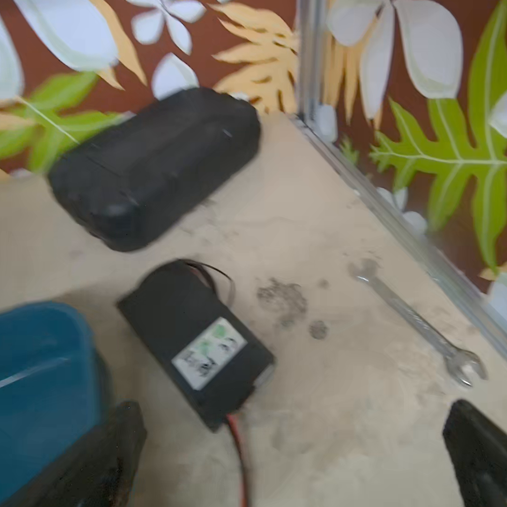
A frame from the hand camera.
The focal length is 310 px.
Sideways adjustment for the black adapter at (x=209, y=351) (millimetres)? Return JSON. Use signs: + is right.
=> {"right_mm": -70}
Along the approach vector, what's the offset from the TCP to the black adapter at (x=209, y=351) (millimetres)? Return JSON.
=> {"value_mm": 127}
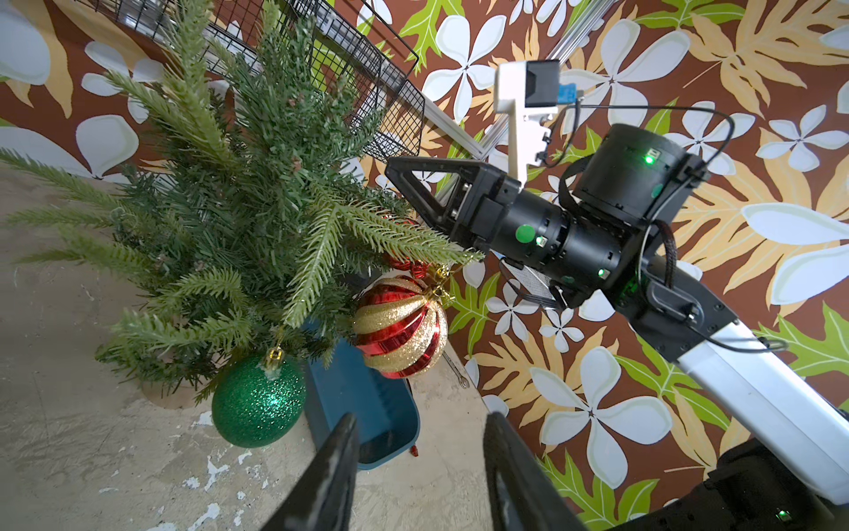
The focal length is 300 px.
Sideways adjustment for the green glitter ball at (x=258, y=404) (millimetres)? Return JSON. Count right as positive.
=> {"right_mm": -102}
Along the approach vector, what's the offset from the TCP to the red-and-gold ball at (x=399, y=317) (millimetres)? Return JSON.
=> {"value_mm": 117}
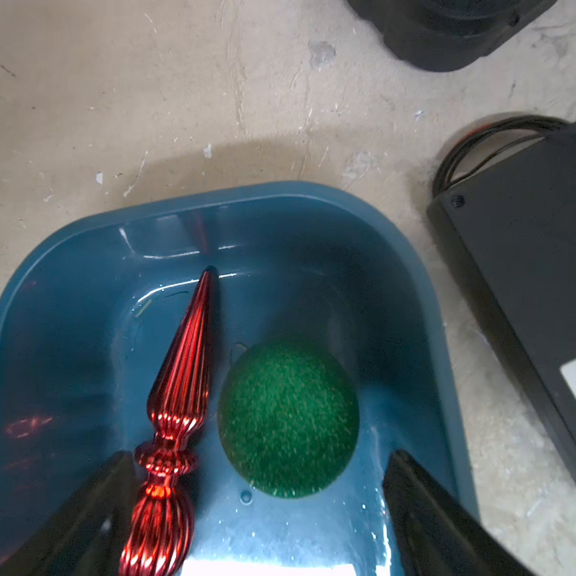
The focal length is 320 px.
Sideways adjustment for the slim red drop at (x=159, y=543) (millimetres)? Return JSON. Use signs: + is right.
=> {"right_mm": -43}
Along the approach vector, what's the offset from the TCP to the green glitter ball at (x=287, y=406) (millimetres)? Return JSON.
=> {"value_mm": 24}
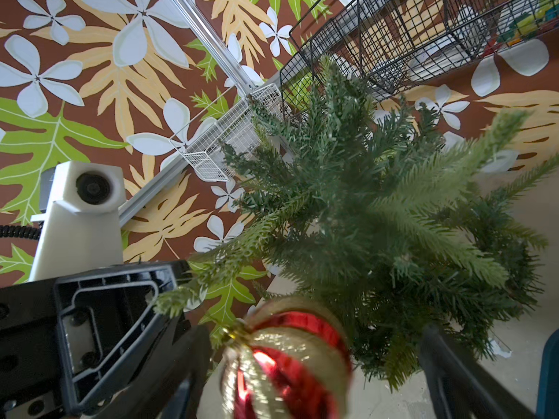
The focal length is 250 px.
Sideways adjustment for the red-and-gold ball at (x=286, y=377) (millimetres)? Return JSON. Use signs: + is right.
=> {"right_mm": -12}
